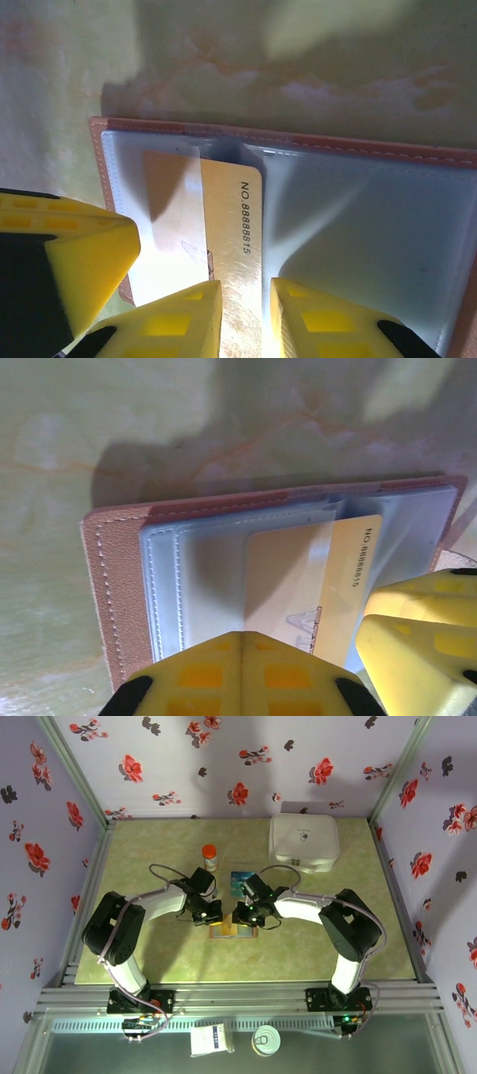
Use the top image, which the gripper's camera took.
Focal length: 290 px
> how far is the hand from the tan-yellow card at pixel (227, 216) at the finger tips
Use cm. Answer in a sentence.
Measured from the fingertips, the tan-yellow card at pixel (227, 216) is 2.7 cm away.
